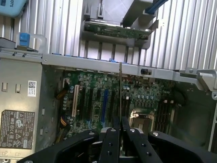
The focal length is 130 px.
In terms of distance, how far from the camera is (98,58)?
39.0 centimetres

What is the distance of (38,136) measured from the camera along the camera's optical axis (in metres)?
0.235

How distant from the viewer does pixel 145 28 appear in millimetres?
392

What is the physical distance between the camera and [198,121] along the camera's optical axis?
30.8 cm

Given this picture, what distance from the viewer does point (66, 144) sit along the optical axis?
0.289 feet

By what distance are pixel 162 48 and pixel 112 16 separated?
7.11 inches

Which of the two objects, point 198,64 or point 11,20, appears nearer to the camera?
point 11,20

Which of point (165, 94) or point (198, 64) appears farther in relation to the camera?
point (198, 64)

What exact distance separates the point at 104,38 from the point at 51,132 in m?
0.283

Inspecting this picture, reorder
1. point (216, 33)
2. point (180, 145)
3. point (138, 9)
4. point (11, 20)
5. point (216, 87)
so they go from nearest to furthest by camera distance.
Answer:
point (180, 145)
point (216, 87)
point (138, 9)
point (11, 20)
point (216, 33)

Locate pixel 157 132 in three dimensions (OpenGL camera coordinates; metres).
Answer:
(0.039, -0.039, -0.106)

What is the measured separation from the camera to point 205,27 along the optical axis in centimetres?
42.3

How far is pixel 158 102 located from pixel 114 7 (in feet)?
1.002

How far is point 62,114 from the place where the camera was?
352mm

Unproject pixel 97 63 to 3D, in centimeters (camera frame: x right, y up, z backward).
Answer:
(-1.8, 3.3, -22.0)

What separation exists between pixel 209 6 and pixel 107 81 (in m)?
0.403

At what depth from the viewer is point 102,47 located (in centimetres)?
38.8
